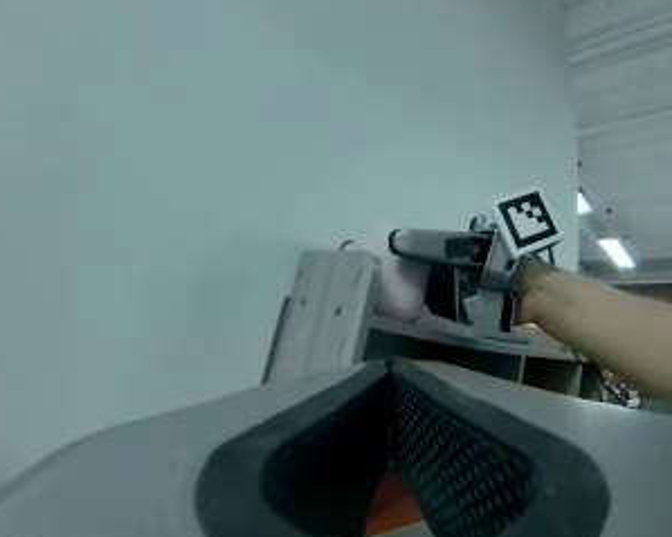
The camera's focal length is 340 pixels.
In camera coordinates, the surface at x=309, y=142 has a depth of 41.9 cm.
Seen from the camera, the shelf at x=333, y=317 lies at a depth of 32.3 cm.
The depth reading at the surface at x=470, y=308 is 34.0 cm.
